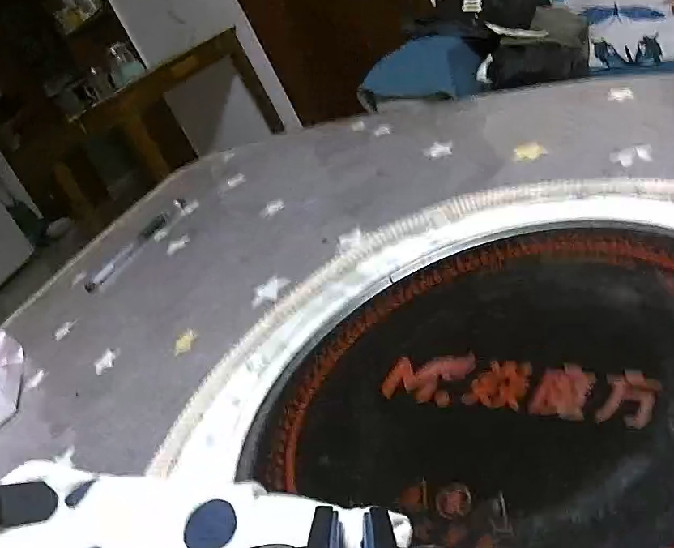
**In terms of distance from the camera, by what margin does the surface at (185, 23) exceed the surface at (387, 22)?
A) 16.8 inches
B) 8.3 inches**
A)

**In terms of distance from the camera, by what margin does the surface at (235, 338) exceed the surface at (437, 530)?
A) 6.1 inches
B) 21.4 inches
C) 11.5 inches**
A)

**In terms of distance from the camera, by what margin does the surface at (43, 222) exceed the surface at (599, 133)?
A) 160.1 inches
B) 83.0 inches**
A)

